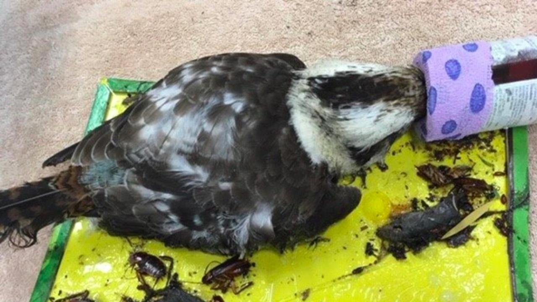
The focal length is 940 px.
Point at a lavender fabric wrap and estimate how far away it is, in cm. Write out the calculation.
Position in the image: (456, 89)
Opposite edges: (447, 139), (465, 43)
Size in the image = √((465 − 447)² + (139 − 43)²) = 98 px
True size ≈ 6.2 cm
Distance = focal length × true size / size in the image = 940 × 6.2 / 98 = 59.5 cm
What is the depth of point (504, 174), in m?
0.643
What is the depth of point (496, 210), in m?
0.636
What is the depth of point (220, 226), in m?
0.573
